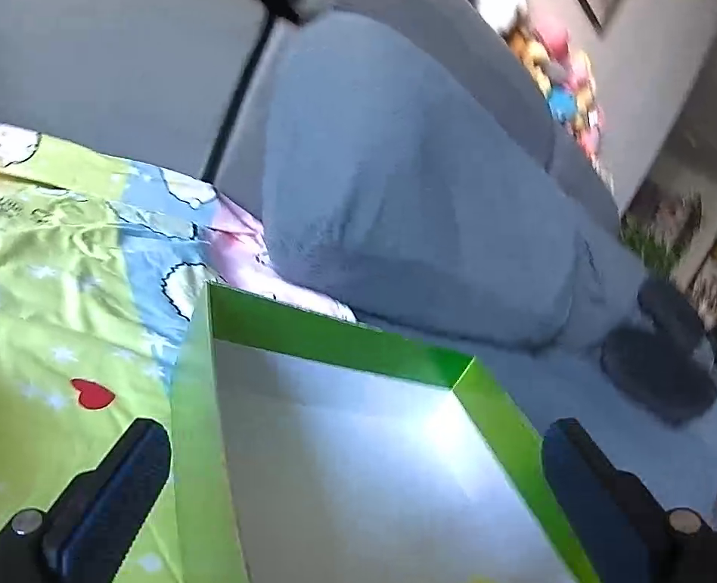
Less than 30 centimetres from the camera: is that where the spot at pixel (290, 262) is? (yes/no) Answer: no
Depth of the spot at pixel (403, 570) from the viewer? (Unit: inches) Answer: 8.2 inches
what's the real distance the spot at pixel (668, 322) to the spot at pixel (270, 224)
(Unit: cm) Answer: 129.4 centimetres
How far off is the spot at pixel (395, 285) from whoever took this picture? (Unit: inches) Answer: 21.2 inches
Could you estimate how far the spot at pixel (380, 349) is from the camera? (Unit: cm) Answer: 31.0 centimetres
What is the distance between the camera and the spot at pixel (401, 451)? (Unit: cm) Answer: 29.0 centimetres
